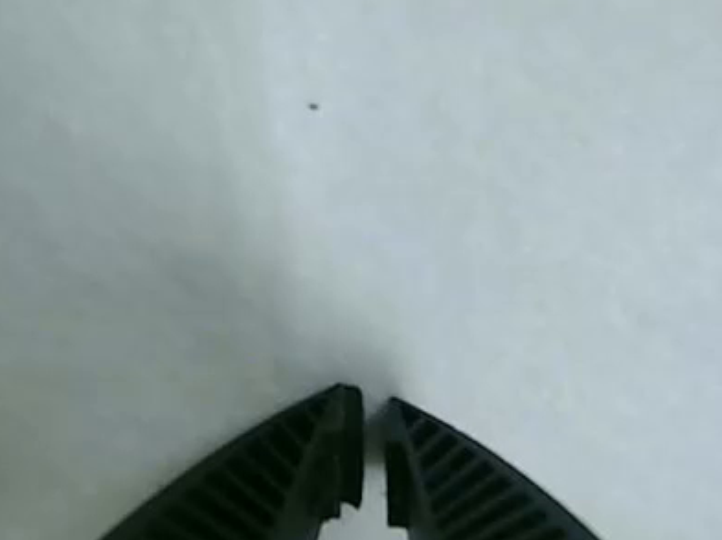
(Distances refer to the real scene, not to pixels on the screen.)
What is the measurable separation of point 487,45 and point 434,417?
0.049 metres

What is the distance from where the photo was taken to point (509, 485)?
100mm

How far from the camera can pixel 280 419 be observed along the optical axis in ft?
0.359

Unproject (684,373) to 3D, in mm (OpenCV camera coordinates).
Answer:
(45, 15, 114)

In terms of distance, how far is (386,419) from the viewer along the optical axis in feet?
0.372

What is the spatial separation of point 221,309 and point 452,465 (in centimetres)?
3.6

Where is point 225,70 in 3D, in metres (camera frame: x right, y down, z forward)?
(-0.016, -0.024, 0.102)

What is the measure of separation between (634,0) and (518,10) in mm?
15

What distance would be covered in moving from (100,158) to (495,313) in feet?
0.177

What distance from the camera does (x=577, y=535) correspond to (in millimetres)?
91

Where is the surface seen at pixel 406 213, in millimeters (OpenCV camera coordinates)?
(6, -7, 107)

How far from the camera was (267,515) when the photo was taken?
9.9cm

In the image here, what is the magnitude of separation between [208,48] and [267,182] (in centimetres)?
1.7

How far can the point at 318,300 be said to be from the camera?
10.9 centimetres

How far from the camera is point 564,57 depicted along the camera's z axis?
103 mm

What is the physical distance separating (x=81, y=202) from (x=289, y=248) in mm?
26

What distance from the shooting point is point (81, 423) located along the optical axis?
0.373ft

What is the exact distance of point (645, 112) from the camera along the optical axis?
0.346 ft
